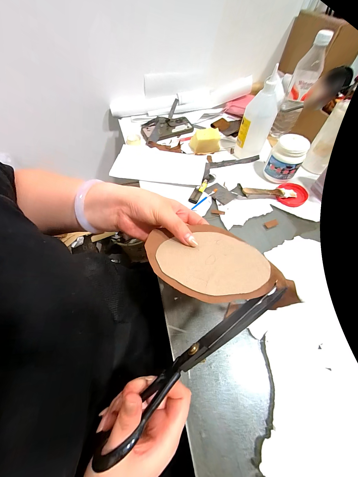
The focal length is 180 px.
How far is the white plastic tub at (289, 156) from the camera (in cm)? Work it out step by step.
Opposite edges: (299, 135), (271, 182)
Actual size: about 13.4 cm
Size in pixels = sqrt((299 - 271)^2 + (182 - 135)^2) = 55 px
Depth = focal length * actual size / size in pixels = 180 * 13.4 / 55 = 43.9 cm
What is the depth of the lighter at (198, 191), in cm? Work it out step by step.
Opposite edges: (206, 179), (191, 203)
Actual size: about 6.9 cm
Size in pixels = sqrt((206 - 191)^2 + (203 - 179)^2) = 28 px
Depth = focal length * actual size / size in pixels = 180 * 6.9 / 28 = 44.4 cm
